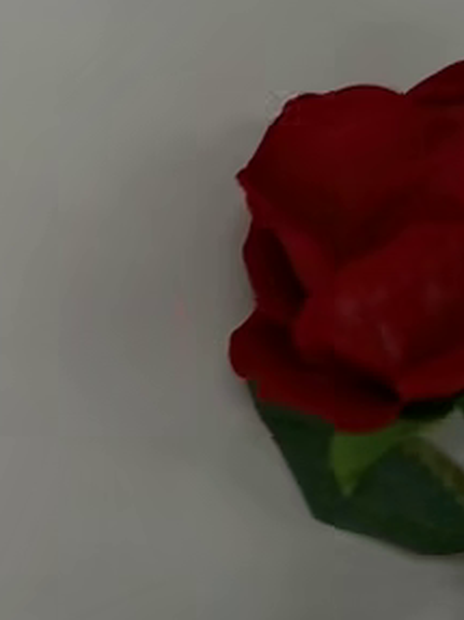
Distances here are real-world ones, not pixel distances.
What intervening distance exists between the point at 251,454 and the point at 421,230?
0.274ft

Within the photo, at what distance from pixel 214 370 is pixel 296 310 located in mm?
34

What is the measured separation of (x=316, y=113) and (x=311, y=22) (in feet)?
0.215

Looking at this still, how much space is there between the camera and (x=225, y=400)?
0.678 ft

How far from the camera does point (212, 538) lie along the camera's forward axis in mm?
207

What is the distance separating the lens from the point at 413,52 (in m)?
0.213

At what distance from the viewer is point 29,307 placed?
0.644ft

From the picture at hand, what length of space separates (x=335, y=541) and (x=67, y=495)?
0.067m

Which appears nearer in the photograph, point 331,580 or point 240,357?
point 240,357

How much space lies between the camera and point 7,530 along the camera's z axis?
197mm

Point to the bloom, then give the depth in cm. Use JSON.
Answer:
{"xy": [432, 245], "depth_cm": 14.7}

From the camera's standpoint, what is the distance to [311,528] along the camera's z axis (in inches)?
8.35

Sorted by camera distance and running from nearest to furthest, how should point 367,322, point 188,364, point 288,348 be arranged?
point 367,322, point 288,348, point 188,364

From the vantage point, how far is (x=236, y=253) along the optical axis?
0.676 ft

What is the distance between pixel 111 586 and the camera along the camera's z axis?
0.664 feet

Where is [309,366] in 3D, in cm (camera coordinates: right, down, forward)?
(1.5, 1.1, 17.1)

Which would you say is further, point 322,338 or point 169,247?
point 169,247

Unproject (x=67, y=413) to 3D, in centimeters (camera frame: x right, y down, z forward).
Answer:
(-3.9, 2.5, 19.9)
